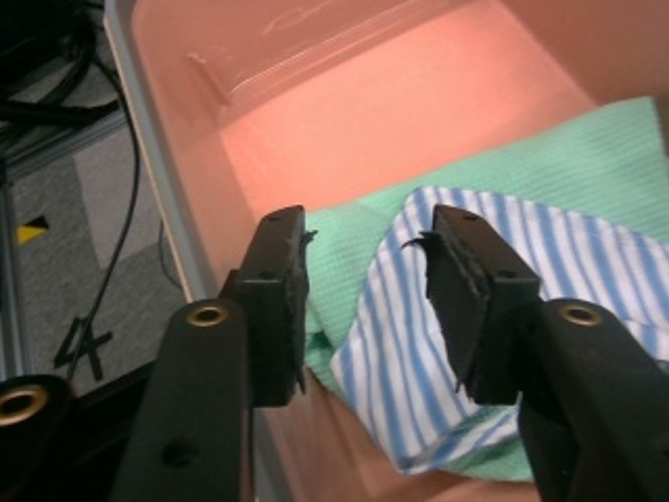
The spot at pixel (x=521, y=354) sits 77 millimetres from the camera.
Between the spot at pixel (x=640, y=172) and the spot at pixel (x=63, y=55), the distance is 1578 millimetres.
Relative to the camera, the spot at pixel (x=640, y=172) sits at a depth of 178 millimetres.
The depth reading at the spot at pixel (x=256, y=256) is 89 millimetres.
